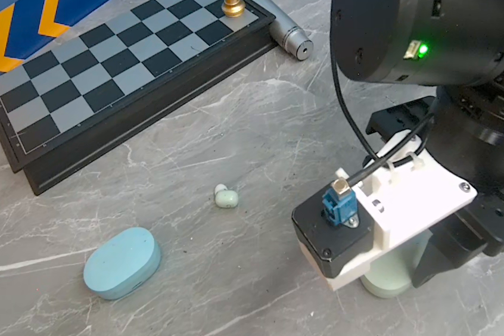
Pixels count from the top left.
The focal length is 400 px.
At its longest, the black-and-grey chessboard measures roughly 27.8 centimetres.
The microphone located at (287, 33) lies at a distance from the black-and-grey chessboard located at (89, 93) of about 23.0 centimetres.
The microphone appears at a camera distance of 47.6 centimetres.
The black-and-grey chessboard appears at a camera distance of 43.3 centimetres.
